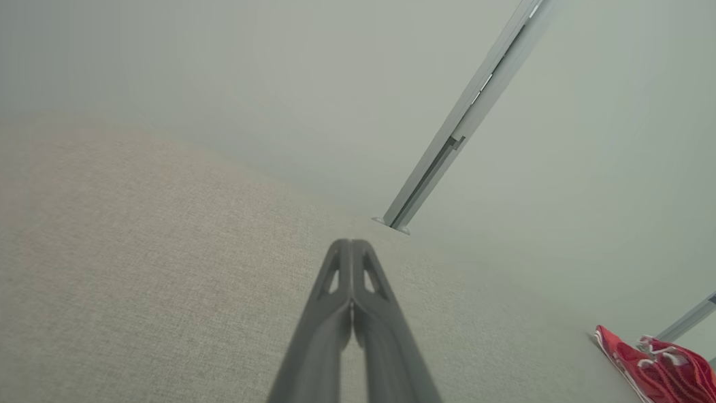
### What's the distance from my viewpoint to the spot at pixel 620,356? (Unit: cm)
Around 45.4 cm

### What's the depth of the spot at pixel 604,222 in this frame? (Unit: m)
Around 0.848 m

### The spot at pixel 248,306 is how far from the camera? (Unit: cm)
Around 23.7 cm

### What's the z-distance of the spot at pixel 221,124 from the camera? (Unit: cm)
Around 71.8 cm

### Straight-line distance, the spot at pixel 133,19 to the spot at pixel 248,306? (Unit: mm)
Around 661 mm

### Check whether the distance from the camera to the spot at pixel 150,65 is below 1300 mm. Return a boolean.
True

